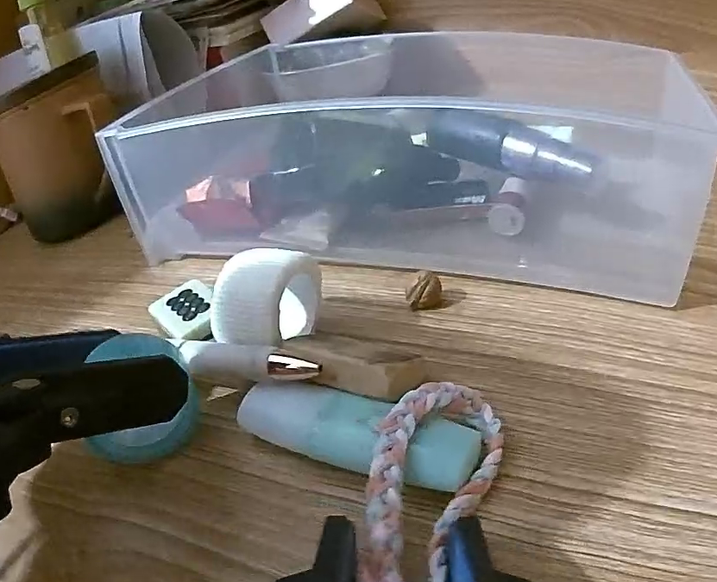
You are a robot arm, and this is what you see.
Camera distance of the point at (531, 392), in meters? 0.158 m.
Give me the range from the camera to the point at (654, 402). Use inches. 5.8 in.
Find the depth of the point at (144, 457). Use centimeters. 15.3 cm.
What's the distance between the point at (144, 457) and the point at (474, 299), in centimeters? 13.2 cm.
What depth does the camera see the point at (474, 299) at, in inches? 7.9 in.
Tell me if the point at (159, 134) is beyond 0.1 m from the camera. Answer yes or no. Yes.
